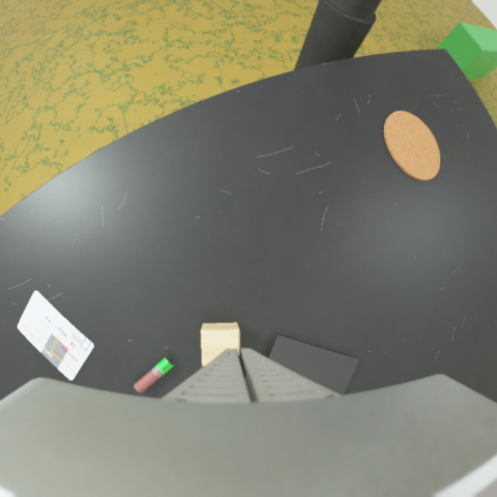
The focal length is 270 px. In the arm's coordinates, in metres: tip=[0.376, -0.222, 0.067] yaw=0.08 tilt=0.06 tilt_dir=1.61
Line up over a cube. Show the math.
Cube: pixel (217, 340)
Spot straight below the gripper: (227, 315)
Offset right in the picture ≈ -0.007 m
Offset up in the picture ≈ -0.014 m
Picture right, in the arm's axes = (cos(yaw), sin(yaw)) = (cos(0.08), sin(0.08)) = (0.997, 0.080)
Picture up, in the arm's axes = (-sin(yaw), cos(yaw)) = (-0.080, 0.997)
Move = offset right × picture right + offset up × picture up = -0.007 × (0.997, 0.080) + (-0.014) × (-0.080, 0.997) = (-0.006, -0.015) m
New position = tip + move = (0.376, -0.222) + (-0.006, -0.015) = (0.370, -0.237) m
Distance to move = √((-0.006)² + (-0.015)²) = 0.016 m
Lined up to begin with (within 0.02 m)? 0.016 < 0.02, so yes
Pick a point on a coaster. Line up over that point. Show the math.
Coaster: pixel (412, 145)
Spot straight below the gripper: (227, 315)
Offset right in the picture ≈ 0.215 m
Offset up in the picture ≈ 0.184 m
Picture right, in the arm's axes = (cos(yaw), sin(yaw)) = (cos(0.08), sin(0.08)) = (0.997, 0.080)
Picture up, in the arm's axes = (-sin(yaw), cos(yaw)) = (-0.080, 0.997)
Move = offset right × picture right + offset up × picture up = 0.215 × (0.997, 0.080) + 0.184 × (-0.080, 0.997) = (0.200, 0.201) m
New position = tip + move = (0.376, -0.222) + (0.200, 0.201) = (0.576, -0.021) m
Distance to move = √(0.200² + 0.201²) = 0.284 m
Lined up to begin with (within 0.02 m)? 0.284 ≥ 0.02, so no
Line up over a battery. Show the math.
Battery: pixel (153, 375)
Spot straight below the gripper: (227, 315)
Offset right in the picture ≈ -0.063 m
Offset up in the picture ≈ -0.056 m
Picture right, in the arm's axes = (cos(yaw), sin(yaw)) = (cos(0.08), sin(0.08)) = (0.997, 0.080)
Picture up, in the arm's axes = (-sin(yaw), cos(yaw)) = (-0.080, 0.997)
Move = offset right × picture right + offset up × picture up = -0.063 × (0.997, 0.080) + (-0.056) × (-0.080, 0.997) = (-0.058, -0.061) m
New position = tip + move = (0.376, -0.222) + (-0.058, -0.061) = (0.318, -0.283) m
Distance to move = √((-0.058)² + (-0.061)²) = 0.084 m
Lined up to begin with (within 0.02 m)? 0.084 ≥ 0.02, so no
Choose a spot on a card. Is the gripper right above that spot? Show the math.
Card: pixel (54, 335)
Spot straight below the gripper: (227, 315)
Offset right in the picture ≈ -0.172 m
Offset up in the picture ≈ -0.034 m
Picture right, in the arm's axes = (cos(yaw), sin(yaw)) = (cos(0.08), sin(0.08)) = (0.997, 0.080)
Picture up, in the arm's axes = (-sin(yaw), cos(yaw)) = (-0.080, 0.997)
Move = offset right × picture right + offset up × picture up = -0.172 × (0.997, 0.080) + (-0.034) × (-0.080, 0.997) = (-0.169, -0.048) m
New position = tip + move = (0.376, -0.222) + (-0.169, -0.048) = (0.207, -0.270) m
Distance to move = √((-0.169)² + (-0.048)²) = 0.176 m
Lined up (within 0.02 m)? 0.176 ≥ 0.02, so no
